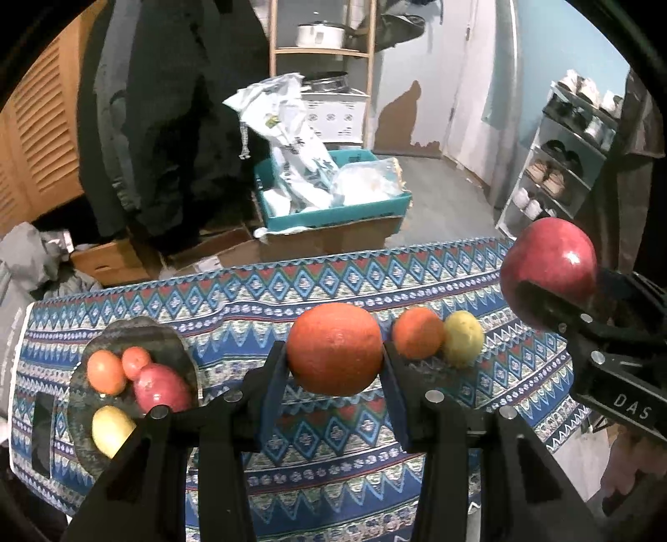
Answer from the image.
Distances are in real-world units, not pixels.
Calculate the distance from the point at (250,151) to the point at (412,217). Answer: 85.4 centimeters
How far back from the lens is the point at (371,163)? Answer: 53.9 centimeters
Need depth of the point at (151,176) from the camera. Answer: 40.6 centimeters
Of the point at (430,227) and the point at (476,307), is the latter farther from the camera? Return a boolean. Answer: false
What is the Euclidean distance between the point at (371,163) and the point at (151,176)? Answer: 49.3 centimeters
